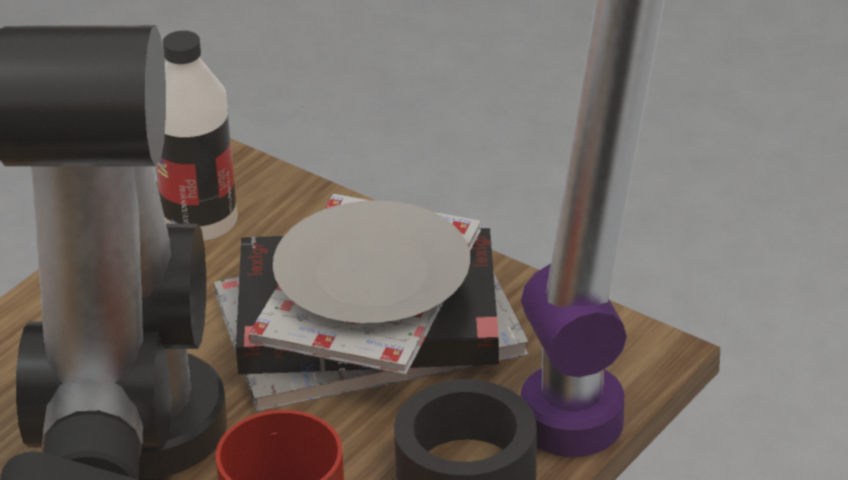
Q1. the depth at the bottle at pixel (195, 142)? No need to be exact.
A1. Depth: 7 feet.

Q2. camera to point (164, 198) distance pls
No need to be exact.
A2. About 7 feet.

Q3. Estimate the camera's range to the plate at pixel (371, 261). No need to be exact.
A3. Its depth is about 6 feet.

